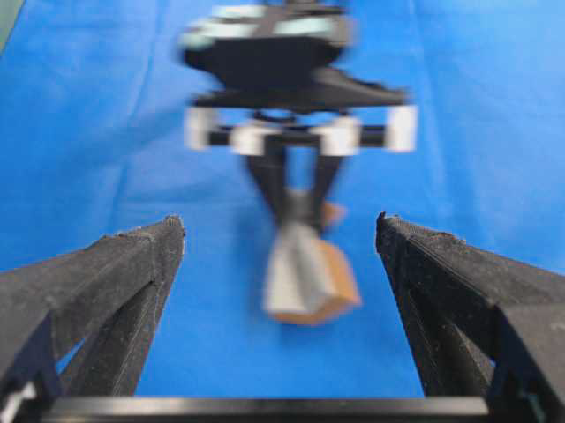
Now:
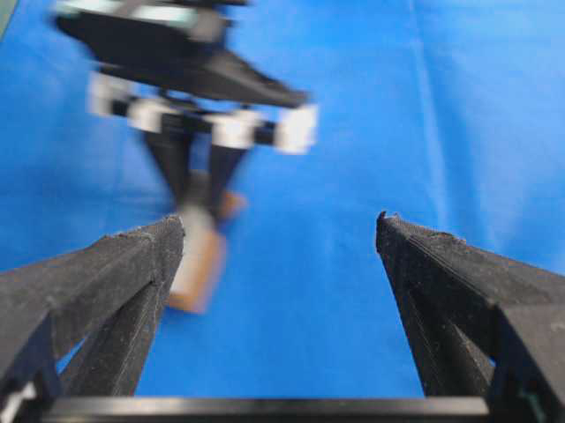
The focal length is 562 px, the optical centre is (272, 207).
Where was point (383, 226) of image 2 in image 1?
on the gripper
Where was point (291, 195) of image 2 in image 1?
hidden
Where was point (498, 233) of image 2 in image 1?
[499, 238]
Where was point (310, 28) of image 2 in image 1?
hidden
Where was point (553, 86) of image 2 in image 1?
[554, 92]
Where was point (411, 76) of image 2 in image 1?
[413, 82]
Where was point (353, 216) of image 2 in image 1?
[354, 221]
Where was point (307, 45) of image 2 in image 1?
hidden
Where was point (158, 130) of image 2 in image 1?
moved
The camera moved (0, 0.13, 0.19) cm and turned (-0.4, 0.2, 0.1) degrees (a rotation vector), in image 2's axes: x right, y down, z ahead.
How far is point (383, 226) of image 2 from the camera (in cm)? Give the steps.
Match in image 1: it moves with the camera, so can't triangulate
Estimated depth ≈ 15.9 cm
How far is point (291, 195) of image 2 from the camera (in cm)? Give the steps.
Match in image 1: hidden, so can't triangulate
Estimated depth ≈ 43.9 cm
